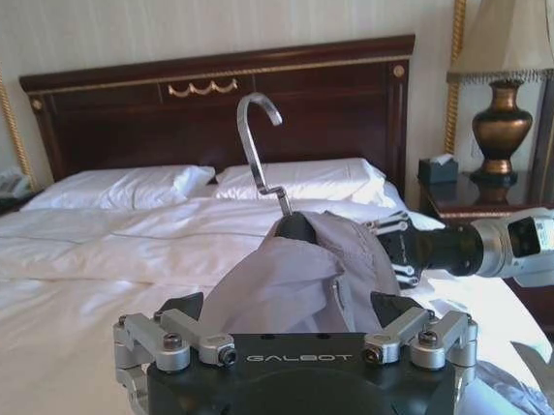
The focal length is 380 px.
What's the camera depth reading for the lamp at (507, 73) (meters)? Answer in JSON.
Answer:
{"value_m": 1.34}
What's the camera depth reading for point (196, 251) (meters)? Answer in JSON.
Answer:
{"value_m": 1.05}
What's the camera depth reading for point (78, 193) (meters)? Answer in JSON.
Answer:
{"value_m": 1.73}
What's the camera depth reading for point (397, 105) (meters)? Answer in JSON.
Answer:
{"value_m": 1.75}
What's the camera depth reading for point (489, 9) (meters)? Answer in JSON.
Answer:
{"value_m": 1.40}
